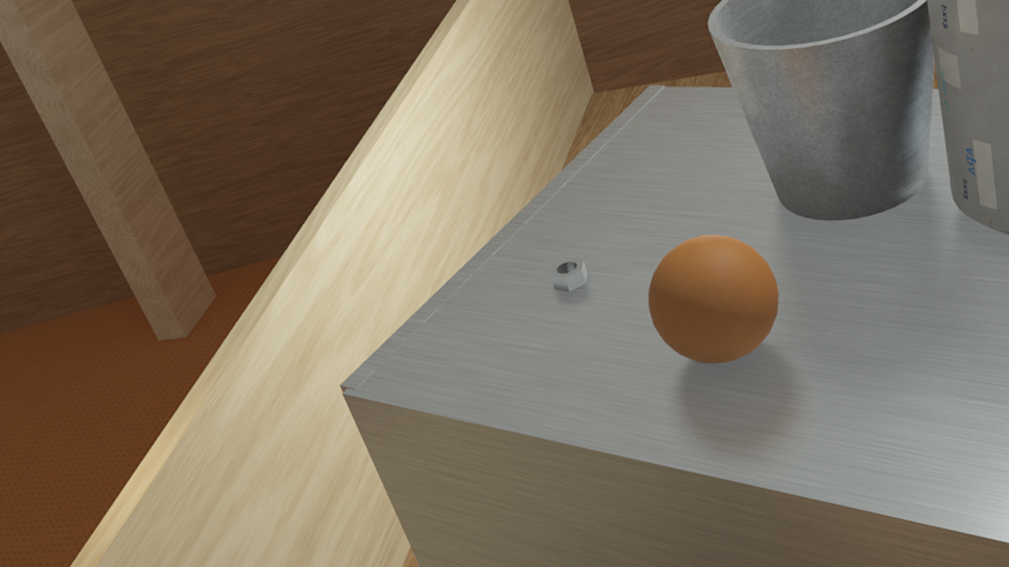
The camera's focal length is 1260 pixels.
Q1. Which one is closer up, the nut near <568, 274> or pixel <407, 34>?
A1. nut near <568, 274>

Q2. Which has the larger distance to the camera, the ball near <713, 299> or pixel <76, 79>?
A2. pixel <76, 79>

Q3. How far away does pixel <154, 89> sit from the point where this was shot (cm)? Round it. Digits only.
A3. 326

